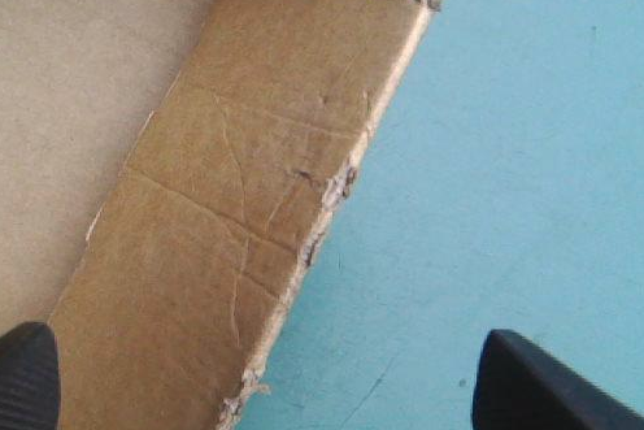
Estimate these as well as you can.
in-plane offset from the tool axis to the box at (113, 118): Left 6.7 cm, up 0.7 cm
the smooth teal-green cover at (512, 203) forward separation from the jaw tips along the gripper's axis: 17.6 cm
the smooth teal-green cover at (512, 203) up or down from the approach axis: Down
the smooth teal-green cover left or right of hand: Right
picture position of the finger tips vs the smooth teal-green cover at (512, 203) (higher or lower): Lower
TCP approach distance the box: 17.7 cm
